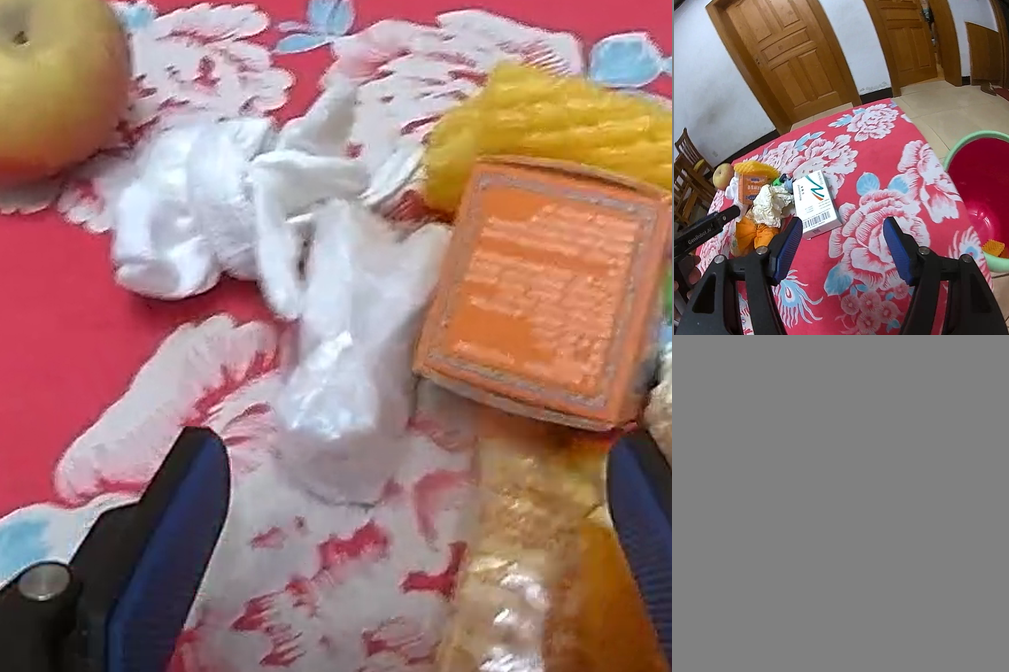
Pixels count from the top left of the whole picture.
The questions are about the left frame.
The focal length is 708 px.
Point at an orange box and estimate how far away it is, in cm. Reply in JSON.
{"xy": [541, 295], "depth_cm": 13.8}
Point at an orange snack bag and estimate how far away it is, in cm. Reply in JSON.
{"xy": [518, 660], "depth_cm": 11.8}
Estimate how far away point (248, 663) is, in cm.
13.2
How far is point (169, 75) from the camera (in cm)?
25.4
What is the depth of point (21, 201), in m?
0.209
